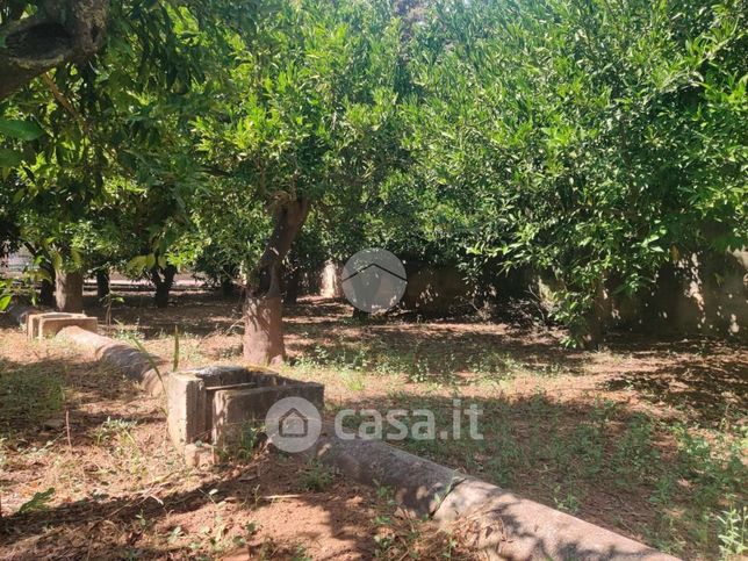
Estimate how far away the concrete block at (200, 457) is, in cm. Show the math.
Edge pixels: (183, 456), (214, 456)
Real span ≈ 22.0 cm
Span in pixels = 214 - 183 = 31 px
Focal length ≈ 580 px
Distance = focal length * real span / span in pixels = 580 * 22.0 / 31 = 411.6 cm
